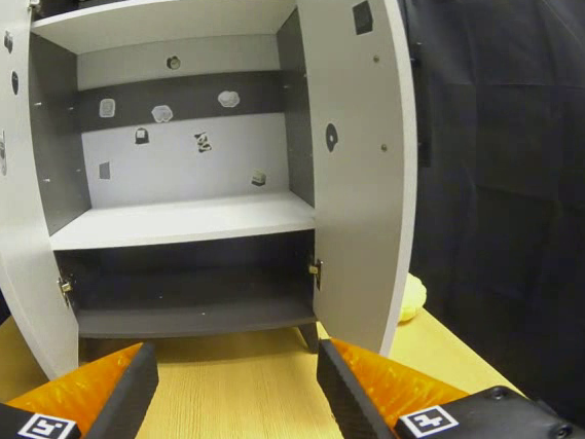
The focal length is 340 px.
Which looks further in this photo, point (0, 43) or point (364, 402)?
point (0, 43)

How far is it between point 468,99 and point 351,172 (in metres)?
0.59

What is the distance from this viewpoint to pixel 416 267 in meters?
0.90

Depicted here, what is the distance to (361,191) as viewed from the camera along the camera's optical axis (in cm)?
29.9

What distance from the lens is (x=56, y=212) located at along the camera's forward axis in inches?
15.05

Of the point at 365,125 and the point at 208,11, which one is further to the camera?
the point at 208,11

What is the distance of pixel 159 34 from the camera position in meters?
0.43

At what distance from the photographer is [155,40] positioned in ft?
1.50

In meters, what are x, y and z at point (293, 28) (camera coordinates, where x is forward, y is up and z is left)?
(0.418, 0.320, -0.015)

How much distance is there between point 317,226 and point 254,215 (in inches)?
3.62

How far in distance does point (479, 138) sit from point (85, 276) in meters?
0.89

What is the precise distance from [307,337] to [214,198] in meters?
0.31

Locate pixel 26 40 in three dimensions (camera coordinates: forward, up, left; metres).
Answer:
(0.257, 0.261, 0.328)

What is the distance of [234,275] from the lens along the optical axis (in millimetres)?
585

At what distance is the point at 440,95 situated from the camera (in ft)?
2.38

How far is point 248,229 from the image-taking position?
41.5 centimetres

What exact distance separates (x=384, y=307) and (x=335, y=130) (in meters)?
0.20

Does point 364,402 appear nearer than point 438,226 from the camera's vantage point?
Yes

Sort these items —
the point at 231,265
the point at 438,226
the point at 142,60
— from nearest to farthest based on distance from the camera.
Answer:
1. the point at 142,60
2. the point at 231,265
3. the point at 438,226

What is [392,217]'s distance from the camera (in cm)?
25.2

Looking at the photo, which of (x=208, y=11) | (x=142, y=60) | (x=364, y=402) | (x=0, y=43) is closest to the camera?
(x=364, y=402)

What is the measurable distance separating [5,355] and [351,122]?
2.200 ft

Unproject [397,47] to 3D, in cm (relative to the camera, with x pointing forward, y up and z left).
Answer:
(20.0, 13.6, -8.2)
